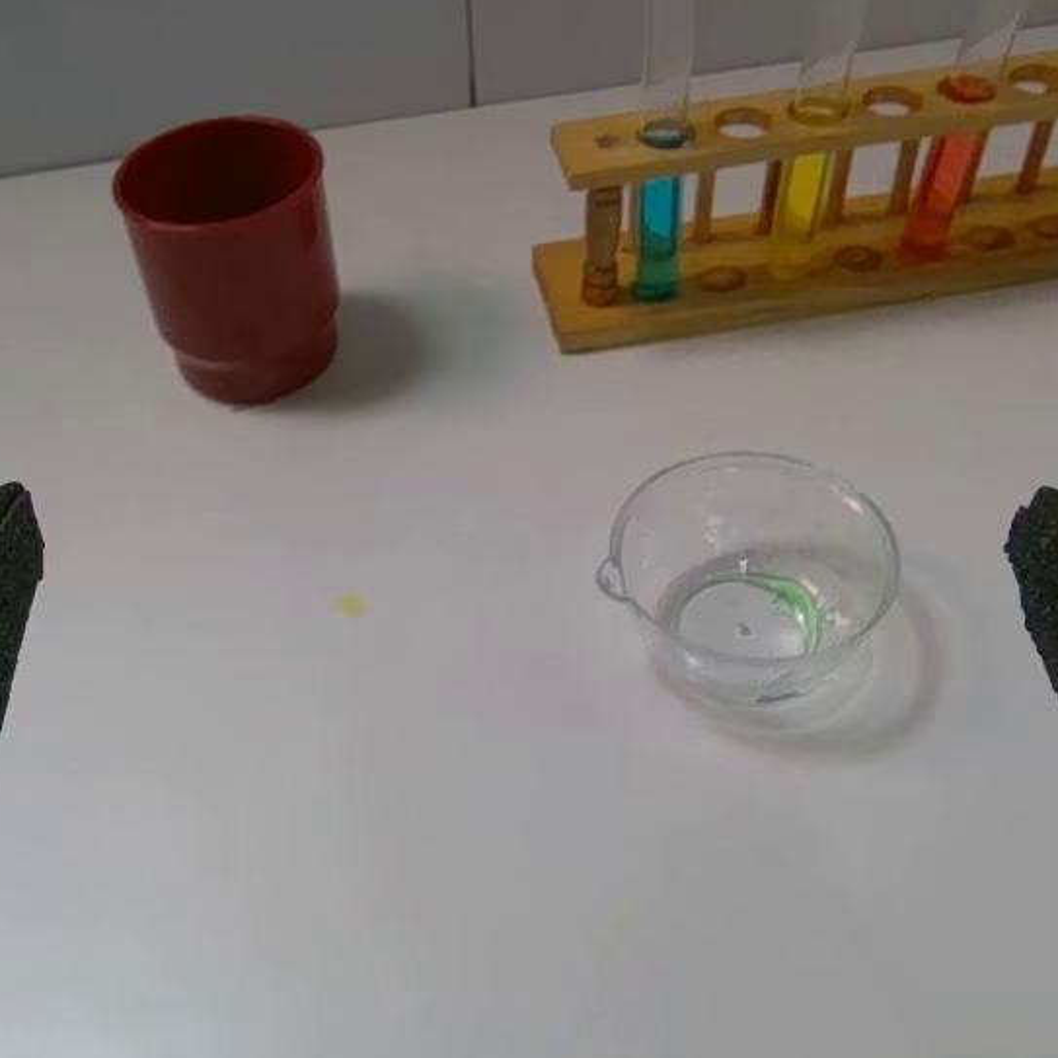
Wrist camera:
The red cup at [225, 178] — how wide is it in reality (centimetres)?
7.2cm.
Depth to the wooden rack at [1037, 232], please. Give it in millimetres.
533mm.
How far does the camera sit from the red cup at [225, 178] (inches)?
20.4in.
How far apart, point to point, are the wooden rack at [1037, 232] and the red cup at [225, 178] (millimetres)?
345mm.
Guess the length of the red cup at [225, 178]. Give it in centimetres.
11.5cm.
